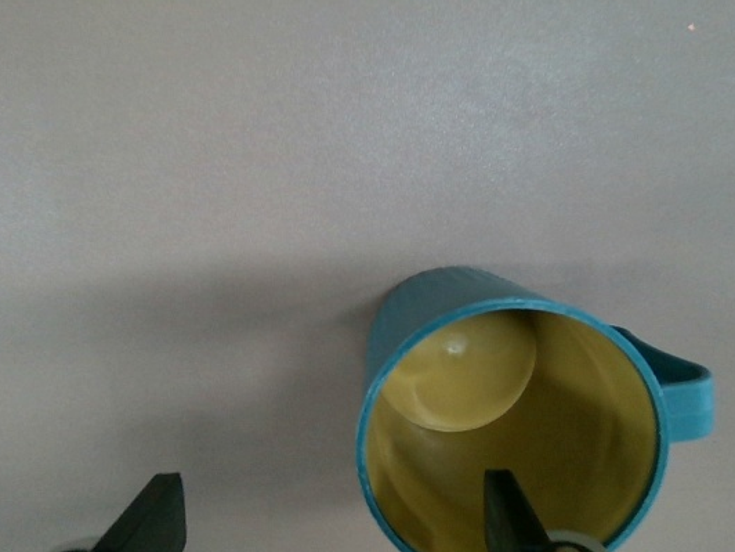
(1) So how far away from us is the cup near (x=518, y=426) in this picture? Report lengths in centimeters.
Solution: Roughly 21.2 centimeters from the viewpoint.
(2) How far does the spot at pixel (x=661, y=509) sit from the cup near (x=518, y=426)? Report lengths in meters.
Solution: Close to 0.092 meters.
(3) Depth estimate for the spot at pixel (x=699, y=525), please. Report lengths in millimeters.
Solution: Approximately 241 millimeters.
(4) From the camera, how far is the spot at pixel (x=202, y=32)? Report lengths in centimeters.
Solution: The spot at pixel (x=202, y=32) sits about 21.1 centimeters away.
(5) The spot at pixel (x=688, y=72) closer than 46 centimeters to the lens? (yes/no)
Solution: yes
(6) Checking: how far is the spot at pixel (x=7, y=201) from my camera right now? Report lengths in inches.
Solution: Roughly 8.7 inches from the viewpoint.
